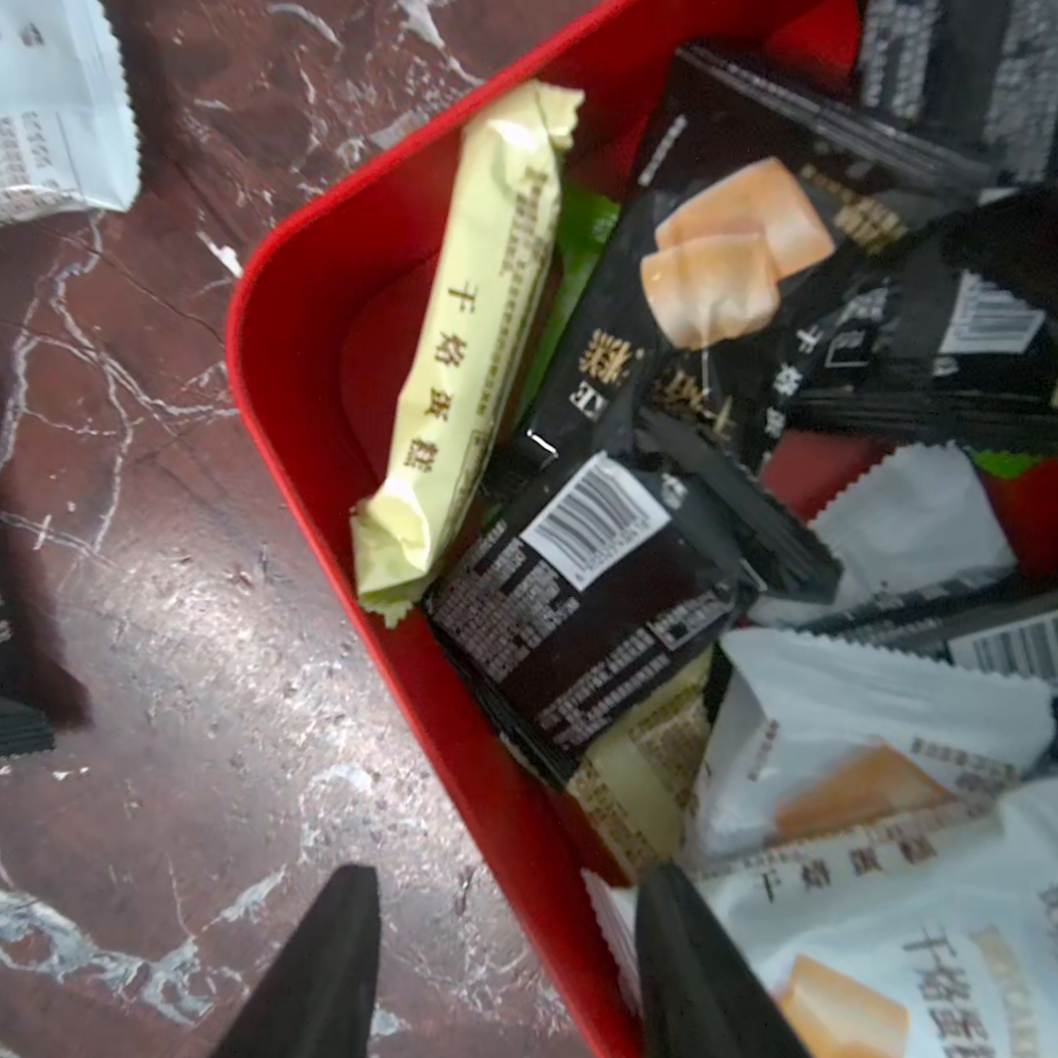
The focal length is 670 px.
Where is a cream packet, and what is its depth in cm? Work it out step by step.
Location: (465, 343)
Endpoints: (418, 339), (521, 369)
Apparent size = √((521 - 418)² + (369 - 339)²) = 107 px
Real size ≈ 1.7 cm
Distance = focal length · real size / apparent size = 670 · 1.7 / 107 = 10.6 cm
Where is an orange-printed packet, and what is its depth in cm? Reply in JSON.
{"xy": [942, 961], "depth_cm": 10.5}
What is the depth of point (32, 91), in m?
0.14
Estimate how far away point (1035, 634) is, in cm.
12.2
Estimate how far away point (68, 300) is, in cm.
16.2
